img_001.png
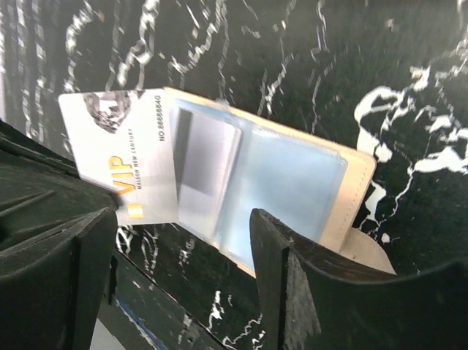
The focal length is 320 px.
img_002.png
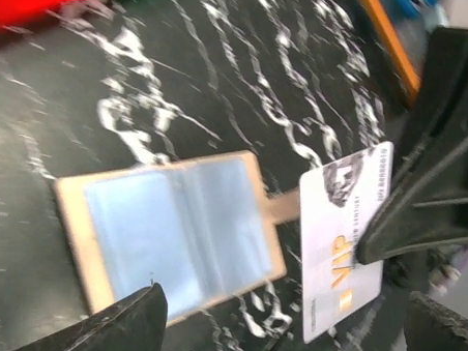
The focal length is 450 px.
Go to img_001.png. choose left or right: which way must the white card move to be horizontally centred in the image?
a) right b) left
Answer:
a)
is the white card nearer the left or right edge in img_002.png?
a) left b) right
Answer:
b)
